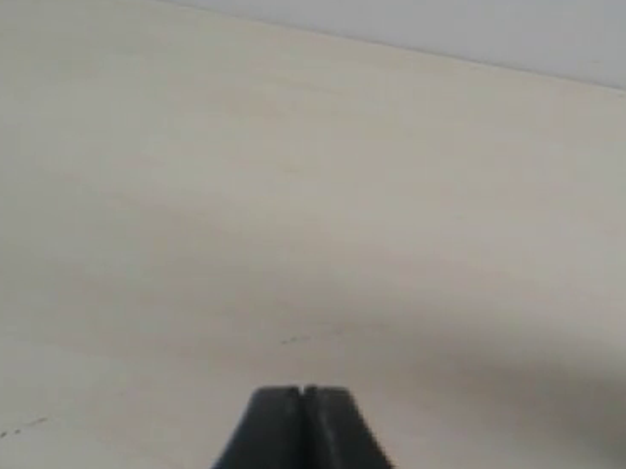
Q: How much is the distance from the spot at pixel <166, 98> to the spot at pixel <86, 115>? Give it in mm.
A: ~57 mm.
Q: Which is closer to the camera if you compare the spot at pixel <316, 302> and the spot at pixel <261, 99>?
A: The spot at pixel <316, 302>.
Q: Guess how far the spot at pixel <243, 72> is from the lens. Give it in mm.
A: ~589 mm.
